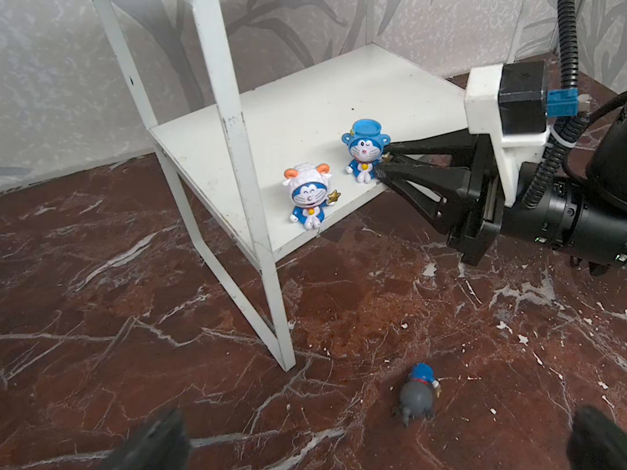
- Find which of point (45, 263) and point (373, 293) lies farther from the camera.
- Point (45, 263)
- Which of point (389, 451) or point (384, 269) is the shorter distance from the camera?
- Point (389, 451)
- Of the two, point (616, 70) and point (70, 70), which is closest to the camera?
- Point (70, 70)
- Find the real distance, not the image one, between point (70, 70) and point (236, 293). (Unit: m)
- 0.380m
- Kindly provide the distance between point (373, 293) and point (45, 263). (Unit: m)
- 0.392m
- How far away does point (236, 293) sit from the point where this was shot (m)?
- 0.471m
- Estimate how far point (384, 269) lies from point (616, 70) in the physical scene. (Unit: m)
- 0.723m
